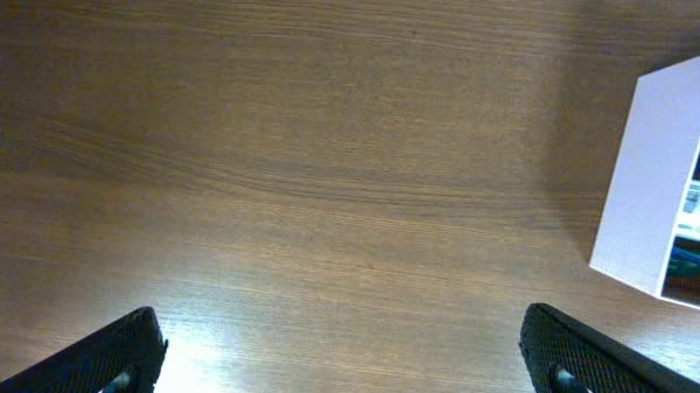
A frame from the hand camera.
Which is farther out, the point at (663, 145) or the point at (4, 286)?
The point at (4, 286).
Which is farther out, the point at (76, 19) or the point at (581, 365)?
The point at (76, 19).
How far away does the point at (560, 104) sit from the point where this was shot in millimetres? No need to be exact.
About 371 mm.
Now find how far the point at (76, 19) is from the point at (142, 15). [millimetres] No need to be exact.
About 79 mm.
